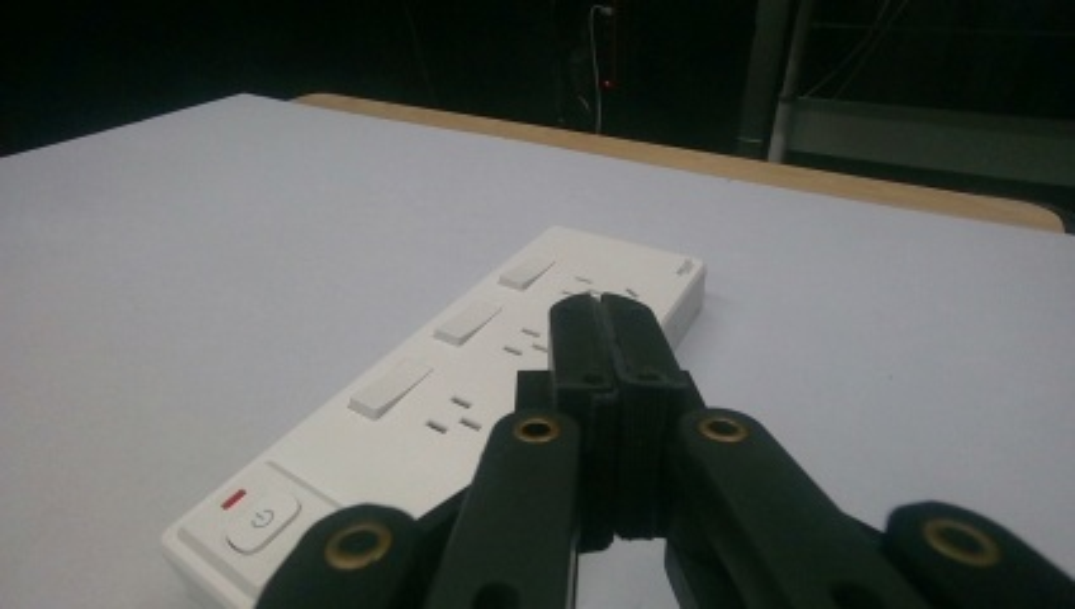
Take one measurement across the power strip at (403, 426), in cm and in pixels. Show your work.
True size ≈ 22.3 cm
Edge pixels: (183, 576), (664, 251)
Size in the image = √((664 − 183)² + (576 − 251)²) = 581 px
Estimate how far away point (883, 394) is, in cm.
22.2
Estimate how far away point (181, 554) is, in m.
0.15
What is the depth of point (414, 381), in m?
0.20
